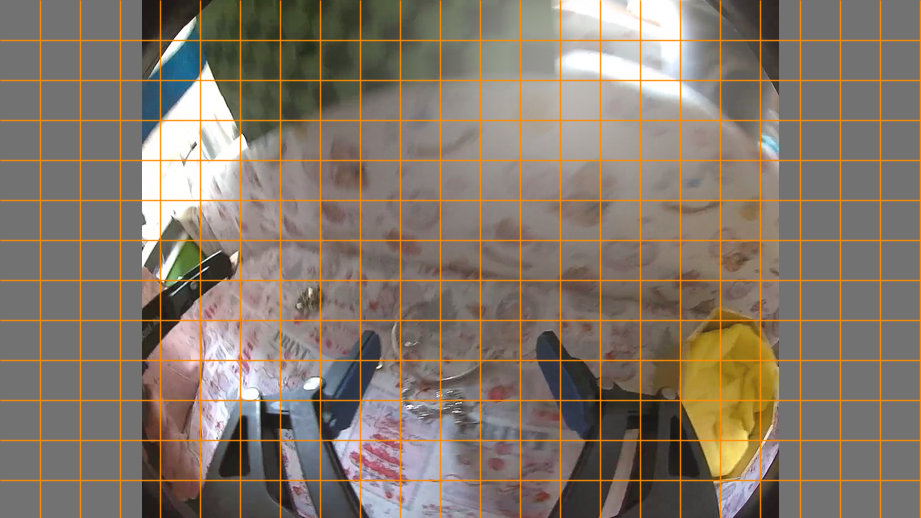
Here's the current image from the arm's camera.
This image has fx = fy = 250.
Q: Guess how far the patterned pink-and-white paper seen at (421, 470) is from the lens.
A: It's 10.5 cm away.
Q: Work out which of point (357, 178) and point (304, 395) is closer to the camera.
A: That would be point (304, 395).
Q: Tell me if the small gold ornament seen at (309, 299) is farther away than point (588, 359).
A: Yes
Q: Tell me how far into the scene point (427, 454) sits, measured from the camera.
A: It's about 11.2 cm away.
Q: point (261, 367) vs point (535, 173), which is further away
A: Point (261, 367), I'd say.
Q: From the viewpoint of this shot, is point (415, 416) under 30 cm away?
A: Yes
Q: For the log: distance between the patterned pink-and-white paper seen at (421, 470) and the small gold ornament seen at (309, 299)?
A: ~16.6 cm
